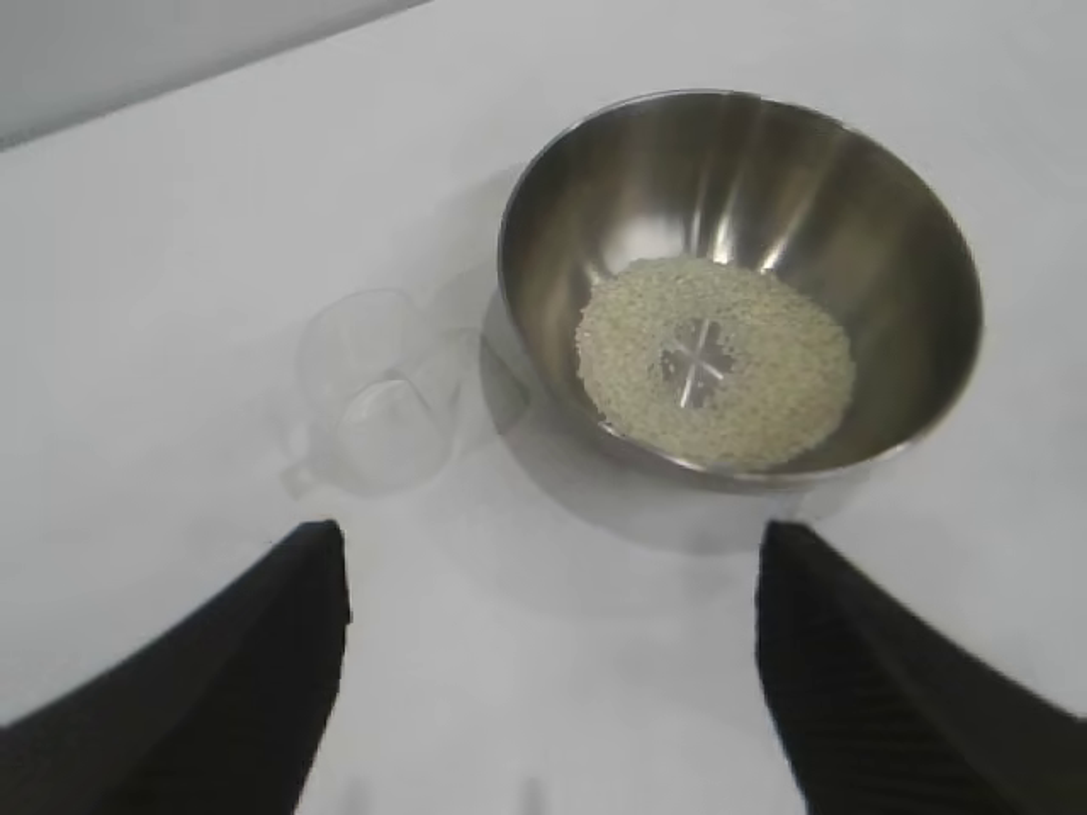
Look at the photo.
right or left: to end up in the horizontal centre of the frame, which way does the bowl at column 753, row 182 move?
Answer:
Left.
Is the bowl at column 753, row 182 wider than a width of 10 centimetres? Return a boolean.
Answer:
True
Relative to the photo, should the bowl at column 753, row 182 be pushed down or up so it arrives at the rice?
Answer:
Down.
